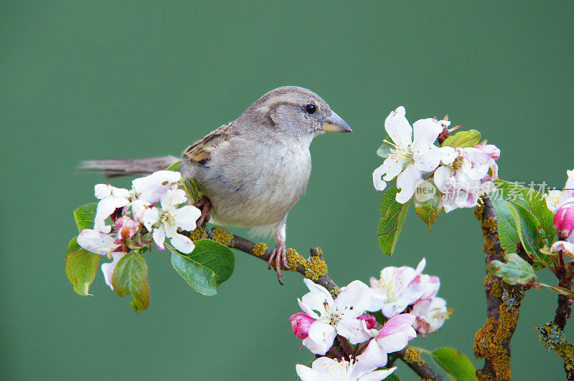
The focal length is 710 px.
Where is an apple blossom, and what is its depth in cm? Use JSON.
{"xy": [408, 152], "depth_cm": 30.1}
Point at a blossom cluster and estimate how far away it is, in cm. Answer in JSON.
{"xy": [139, 218], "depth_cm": 28.9}
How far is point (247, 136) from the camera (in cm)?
43.6
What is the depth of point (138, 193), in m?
0.298
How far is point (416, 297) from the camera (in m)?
0.316
